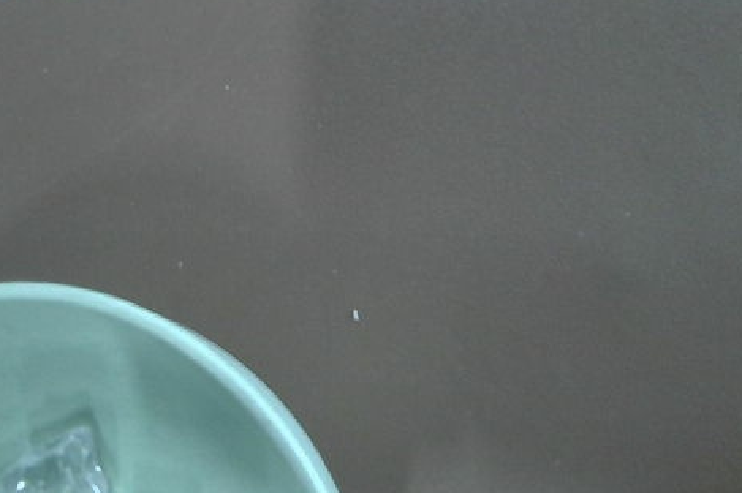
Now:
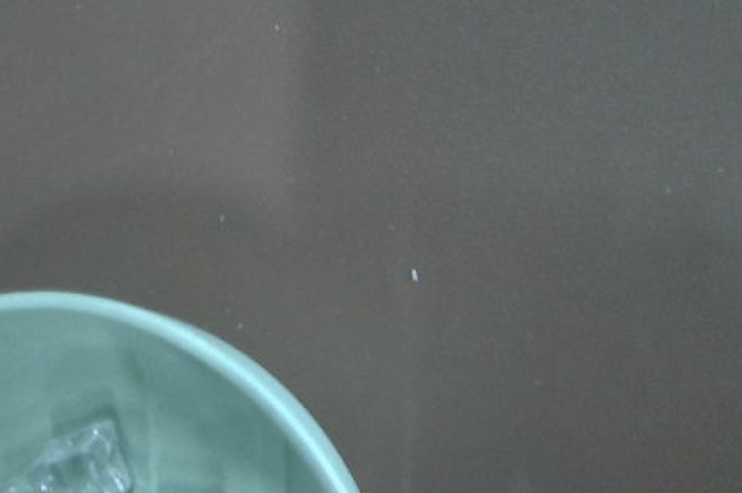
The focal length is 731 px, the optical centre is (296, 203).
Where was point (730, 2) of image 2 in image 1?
[632, 61]
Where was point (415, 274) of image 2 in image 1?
[356, 314]
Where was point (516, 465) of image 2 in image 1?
[451, 489]
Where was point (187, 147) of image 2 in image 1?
[147, 199]
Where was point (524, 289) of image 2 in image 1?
[454, 327]
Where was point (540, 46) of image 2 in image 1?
[464, 103]
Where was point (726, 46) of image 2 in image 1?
[630, 101]
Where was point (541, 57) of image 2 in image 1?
[465, 113]
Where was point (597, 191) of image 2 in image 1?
[518, 236]
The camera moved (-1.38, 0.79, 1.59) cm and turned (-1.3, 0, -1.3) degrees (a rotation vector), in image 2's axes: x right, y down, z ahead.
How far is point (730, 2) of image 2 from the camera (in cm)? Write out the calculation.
In image 1: (632, 61)
Lens distortion: small
Corrected for the turn = (632, 61) rotated by (1.3, 0, 1.3) degrees = (637, 51)
Parallax in x = 637 − 730 = -93 px
Pixels from centre = 637 − 296 = 341 px
Depth = (focal length × move right − pixels from centre × move ahead) ÷ parallax = (731 × (-1.38) − 341 × 1.59) ÷ (-93) = (-1008.78 − 542.19) ÷ (-93) = -1550.97 ÷ (-93) = 16.7 cm
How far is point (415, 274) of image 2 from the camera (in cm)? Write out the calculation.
In image 1: (356, 314)
Lens distortion: small
Corrected for the turn = (356, 314) rotated by (1.3, 0, 1.3) degrees = (353, 298)
Parallax in x = 353 − 415 = -62 px
Pixels from centre = 353 − 296 = 57 px
Depth = (focal length × move right − pixels from centre × move ahead) ÷ parallax = (731 × (-1.38) − 57 × 1.59) ÷ (-62) = (-1008.78 − 90.63) ÷ (-62) = -1099.41 ÷ (-62) = 17.7 cm
